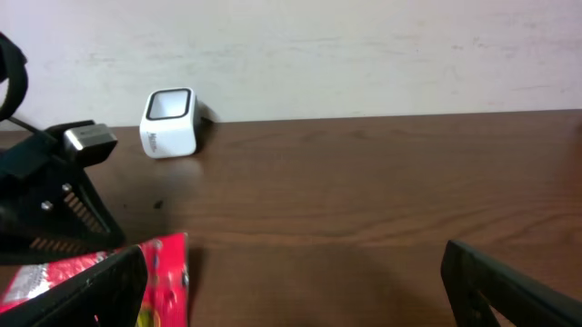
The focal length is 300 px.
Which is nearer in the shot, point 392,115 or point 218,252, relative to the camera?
point 218,252

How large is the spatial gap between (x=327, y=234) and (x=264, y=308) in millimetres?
107

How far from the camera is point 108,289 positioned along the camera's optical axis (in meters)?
0.075

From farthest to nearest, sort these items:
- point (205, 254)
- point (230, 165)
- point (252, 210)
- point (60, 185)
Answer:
point (230, 165)
point (252, 210)
point (205, 254)
point (60, 185)

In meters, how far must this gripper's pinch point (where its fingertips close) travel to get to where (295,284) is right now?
0.199

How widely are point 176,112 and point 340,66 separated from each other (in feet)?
1.008

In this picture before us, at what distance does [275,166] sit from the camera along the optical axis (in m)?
0.458

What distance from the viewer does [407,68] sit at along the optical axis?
21.59 inches

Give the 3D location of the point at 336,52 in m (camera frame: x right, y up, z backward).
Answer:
(0.087, 0.202, -0.540)

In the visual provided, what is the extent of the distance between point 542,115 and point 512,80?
8.9 cm

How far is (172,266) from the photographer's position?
256 mm

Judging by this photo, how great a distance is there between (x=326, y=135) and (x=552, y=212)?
328 mm

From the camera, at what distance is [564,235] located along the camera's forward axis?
304mm

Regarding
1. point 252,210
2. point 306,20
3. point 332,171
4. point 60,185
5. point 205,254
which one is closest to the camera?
point 60,185

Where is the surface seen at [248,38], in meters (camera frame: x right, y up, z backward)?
(-0.072, 0.226, -0.536)

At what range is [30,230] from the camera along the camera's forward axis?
0.198 m

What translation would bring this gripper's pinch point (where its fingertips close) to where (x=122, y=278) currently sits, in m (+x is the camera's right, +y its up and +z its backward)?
(-0.045, 0.003, 0.015)

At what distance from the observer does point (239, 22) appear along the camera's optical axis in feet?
1.716

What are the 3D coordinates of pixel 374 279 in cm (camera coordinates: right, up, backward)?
(8.0, -11.0, -27.5)

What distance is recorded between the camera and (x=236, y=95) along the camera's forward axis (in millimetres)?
593

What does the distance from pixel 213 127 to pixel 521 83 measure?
0.602 m

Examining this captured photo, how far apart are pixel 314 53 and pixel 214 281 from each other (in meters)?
0.426

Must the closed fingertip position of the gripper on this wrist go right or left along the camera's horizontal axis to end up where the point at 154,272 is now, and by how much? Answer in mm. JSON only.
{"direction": "left", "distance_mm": 115}

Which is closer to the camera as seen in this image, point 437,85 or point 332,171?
point 332,171

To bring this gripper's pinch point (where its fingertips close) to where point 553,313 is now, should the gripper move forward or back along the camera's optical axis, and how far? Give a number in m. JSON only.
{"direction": "back", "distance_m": 0.039}

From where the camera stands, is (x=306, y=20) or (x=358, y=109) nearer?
(x=306, y=20)

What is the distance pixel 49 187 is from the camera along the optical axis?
21.8cm
